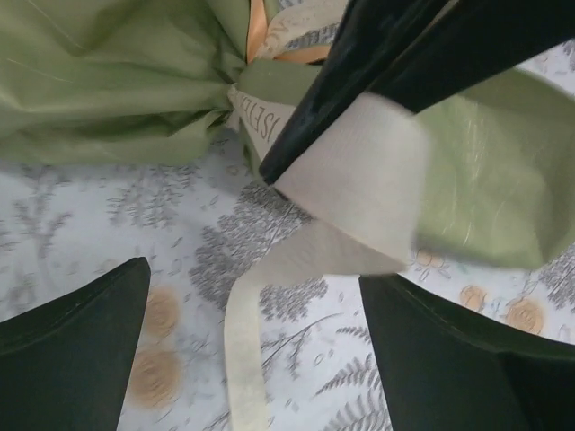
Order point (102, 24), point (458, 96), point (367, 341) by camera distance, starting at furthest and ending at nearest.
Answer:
point (367, 341), point (458, 96), point (102, 24)

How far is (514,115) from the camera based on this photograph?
0.781 feet

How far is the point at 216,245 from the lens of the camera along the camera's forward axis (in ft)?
0.84

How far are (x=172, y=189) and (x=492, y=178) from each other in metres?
0.20

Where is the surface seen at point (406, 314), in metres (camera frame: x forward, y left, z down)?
(0.108, -0.033, 0.027)

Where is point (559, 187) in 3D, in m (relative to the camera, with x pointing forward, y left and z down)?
(0.247, -0.167, -0.017)

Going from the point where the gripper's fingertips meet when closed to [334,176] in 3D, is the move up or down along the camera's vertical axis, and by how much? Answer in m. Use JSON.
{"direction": "up", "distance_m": 0.028}

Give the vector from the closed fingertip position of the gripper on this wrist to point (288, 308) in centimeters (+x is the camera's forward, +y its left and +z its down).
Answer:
(10.8, -1.3, 4.1)

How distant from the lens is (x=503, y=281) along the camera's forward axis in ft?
0.90

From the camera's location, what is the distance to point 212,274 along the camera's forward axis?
9.96 inches

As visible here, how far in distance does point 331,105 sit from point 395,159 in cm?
1.6

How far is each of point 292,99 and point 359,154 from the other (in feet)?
0.39

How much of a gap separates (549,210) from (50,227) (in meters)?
0.32

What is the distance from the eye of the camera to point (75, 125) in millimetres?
192

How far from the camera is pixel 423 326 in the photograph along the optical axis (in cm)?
9.7

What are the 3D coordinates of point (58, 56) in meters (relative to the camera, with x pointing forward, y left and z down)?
(0.167, 0.103, -0.072)

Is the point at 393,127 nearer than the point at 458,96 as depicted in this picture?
Yes

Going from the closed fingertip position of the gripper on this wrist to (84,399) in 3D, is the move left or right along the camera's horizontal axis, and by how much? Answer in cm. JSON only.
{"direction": "left", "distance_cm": 3.9}

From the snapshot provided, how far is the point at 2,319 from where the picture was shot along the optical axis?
235 millimetres

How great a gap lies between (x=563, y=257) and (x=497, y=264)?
2.27 inches

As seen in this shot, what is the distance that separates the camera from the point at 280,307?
0.26 meters

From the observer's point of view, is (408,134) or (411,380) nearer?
(408,134)

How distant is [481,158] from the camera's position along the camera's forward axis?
24.4cm

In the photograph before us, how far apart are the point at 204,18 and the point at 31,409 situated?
0.19m

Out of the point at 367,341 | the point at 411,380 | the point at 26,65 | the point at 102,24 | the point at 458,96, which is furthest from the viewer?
the point at 367,341

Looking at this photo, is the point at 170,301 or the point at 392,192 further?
the point at 170,301

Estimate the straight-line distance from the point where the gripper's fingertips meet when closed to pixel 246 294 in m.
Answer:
0.11
